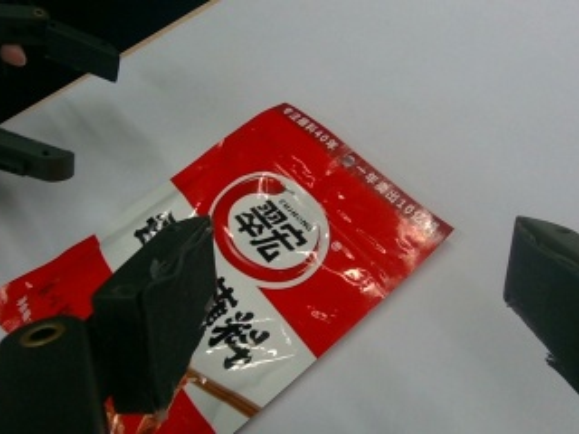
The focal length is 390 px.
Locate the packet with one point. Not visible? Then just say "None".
(279, 245)
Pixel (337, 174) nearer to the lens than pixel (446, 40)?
Yes.
